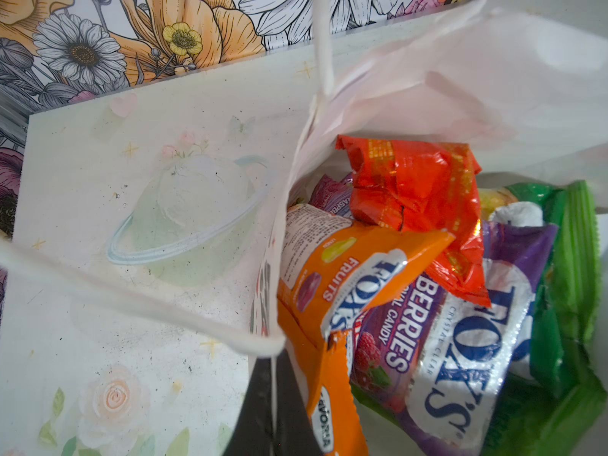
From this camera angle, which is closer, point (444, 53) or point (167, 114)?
point (444, 53)

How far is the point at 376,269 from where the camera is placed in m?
0.099

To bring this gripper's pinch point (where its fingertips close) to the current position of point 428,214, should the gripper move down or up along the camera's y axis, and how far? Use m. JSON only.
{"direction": "up", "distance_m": 0.055}

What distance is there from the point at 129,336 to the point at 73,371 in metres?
0.084

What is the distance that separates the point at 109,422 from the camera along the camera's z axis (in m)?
0.302

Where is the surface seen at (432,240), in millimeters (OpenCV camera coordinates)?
(47, 4, 103)

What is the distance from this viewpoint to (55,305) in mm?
336

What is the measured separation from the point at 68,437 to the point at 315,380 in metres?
0.406

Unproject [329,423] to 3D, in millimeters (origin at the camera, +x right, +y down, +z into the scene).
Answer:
(9, 71, 104)

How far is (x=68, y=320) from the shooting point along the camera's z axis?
1.086 ft

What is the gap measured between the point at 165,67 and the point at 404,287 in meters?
0.544

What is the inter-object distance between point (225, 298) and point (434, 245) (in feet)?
0.976

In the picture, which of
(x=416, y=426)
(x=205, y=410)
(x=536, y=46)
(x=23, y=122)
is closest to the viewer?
(x=536, y=46)

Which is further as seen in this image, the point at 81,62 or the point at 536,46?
the point at 81,62

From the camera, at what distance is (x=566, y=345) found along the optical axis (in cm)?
15.3

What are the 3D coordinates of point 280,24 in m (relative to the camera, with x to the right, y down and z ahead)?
(-0.043, -0.333, 0.437)

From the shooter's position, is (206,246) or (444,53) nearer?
(444,53)

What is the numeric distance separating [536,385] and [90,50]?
0.638 m

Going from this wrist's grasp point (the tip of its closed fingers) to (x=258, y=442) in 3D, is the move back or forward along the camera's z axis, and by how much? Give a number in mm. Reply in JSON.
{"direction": "back", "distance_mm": 35}

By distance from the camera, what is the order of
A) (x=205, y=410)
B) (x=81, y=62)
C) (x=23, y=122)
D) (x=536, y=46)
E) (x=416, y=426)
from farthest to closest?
(x=23, y=122)
(x=81, y=62)
(x=205, y=410)
(x=416, y=426)
(x=536, y=46)

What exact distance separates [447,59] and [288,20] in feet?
1.433

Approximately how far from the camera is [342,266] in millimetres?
108

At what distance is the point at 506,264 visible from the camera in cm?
14.5

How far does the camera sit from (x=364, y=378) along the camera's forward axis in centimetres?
16.5

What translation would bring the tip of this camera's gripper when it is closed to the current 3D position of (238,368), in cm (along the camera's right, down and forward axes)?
(-7.2, 11.7, 22.5)

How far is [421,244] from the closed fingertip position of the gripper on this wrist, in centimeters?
7.0

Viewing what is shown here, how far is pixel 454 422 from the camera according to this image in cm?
14.0
